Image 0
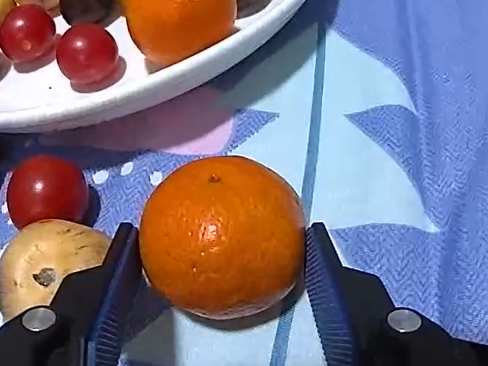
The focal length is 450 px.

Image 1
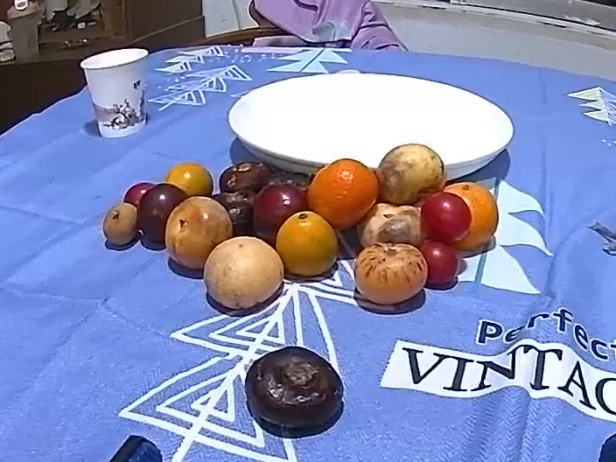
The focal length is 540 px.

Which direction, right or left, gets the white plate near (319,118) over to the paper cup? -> Left
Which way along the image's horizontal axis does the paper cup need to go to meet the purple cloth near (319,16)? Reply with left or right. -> Right
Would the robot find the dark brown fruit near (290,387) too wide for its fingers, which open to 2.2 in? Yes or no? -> No
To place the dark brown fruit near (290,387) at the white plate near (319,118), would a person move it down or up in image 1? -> Up
